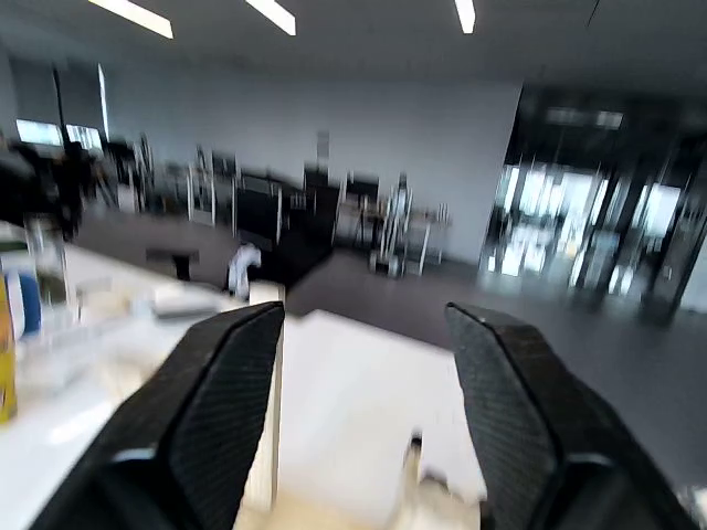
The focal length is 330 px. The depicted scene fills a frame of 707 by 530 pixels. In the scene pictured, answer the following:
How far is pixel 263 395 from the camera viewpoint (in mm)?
82

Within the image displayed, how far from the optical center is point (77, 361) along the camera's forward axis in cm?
58.6

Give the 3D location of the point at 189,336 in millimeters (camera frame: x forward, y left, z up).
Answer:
(71, 36, -10)

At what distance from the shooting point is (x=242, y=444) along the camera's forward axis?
70mm

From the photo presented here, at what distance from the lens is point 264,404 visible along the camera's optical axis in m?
0.083

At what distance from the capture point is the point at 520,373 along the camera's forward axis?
0.199ft

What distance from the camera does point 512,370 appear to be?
62 millimetres

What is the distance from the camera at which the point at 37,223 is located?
2.311ft

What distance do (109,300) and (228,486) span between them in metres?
0.922

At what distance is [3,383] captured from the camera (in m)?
0.432

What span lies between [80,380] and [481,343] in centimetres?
68.6

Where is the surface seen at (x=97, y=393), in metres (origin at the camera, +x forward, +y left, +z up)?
(0.521, 0.408, -0.162)

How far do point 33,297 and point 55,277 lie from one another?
1.118ft

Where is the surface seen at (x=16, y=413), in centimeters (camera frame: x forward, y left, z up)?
(45.6, 47.8, -17.3)

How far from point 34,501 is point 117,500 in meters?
0.479

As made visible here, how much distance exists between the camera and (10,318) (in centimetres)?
43.5
